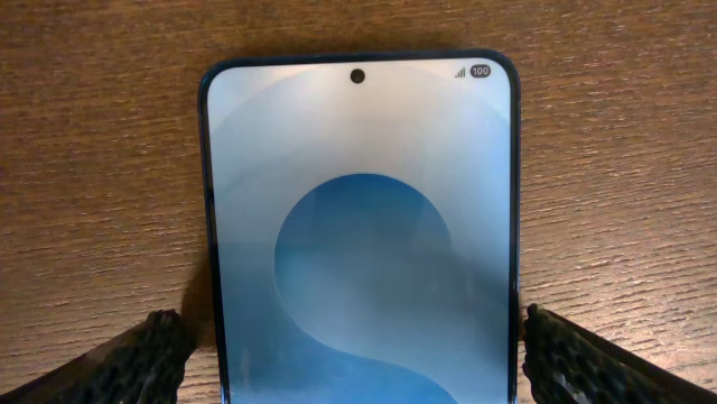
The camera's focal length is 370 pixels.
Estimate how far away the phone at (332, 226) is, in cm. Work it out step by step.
Actual size: about 7.7 cm
Edges: (207, 226), (518, 226)
Size in the image = 518 - 207 = 311 px
Distance = focal length * actual size / size in the image = 370 * 7.7 / 311 = 9.2 cm
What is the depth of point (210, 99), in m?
0.09
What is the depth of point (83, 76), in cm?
9.3
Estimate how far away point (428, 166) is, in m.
0.09
